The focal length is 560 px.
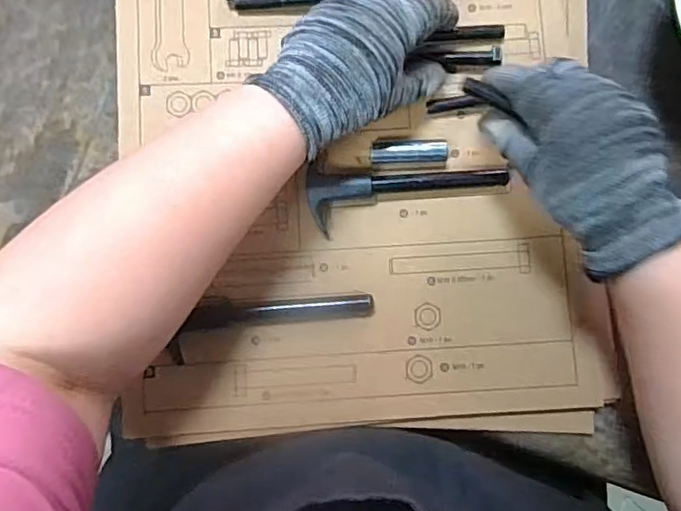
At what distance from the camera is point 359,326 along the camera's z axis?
36.1cm

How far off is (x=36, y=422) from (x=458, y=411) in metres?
0.235

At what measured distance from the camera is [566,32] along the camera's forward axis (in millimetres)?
375

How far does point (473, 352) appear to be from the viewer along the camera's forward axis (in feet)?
1.161

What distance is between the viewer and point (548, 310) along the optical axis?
1.157ft

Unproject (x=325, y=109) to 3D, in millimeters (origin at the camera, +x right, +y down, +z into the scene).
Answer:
(-8, -77, 298)

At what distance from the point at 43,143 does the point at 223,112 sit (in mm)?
185

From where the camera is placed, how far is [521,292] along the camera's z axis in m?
0.355

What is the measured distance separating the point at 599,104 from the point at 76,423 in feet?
0.897

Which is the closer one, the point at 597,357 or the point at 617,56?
the point at 597,357

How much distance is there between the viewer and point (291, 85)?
0.970 ft

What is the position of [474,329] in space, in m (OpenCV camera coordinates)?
(0.087, 0.048, 0.356)

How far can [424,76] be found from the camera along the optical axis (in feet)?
1.124

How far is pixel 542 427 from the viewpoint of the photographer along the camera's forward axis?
354 millimetres

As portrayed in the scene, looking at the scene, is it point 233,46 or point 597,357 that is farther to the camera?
point 233,46

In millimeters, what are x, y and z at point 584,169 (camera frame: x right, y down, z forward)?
(120, -42, 266)

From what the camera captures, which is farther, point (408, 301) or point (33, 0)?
point (33, 0)

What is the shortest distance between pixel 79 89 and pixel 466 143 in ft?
0.891

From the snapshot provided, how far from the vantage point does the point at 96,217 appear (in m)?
0.258

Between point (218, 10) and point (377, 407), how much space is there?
28.5 centimetres

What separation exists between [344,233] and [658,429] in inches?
8.51
